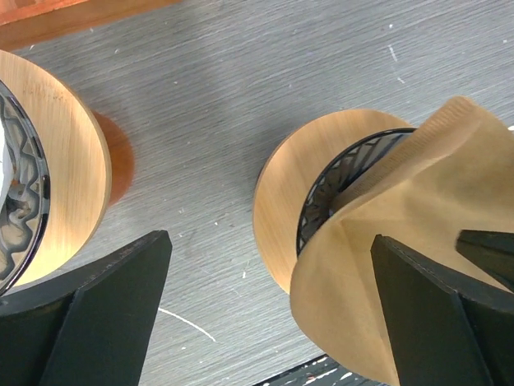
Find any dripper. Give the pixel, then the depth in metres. (280, 189), 0.19 metres
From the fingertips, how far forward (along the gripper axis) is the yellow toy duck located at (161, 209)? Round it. Not in this picture.
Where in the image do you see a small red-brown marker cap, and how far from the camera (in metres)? Small red-brown marker cap not found.
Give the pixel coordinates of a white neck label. No white neck label in this image.
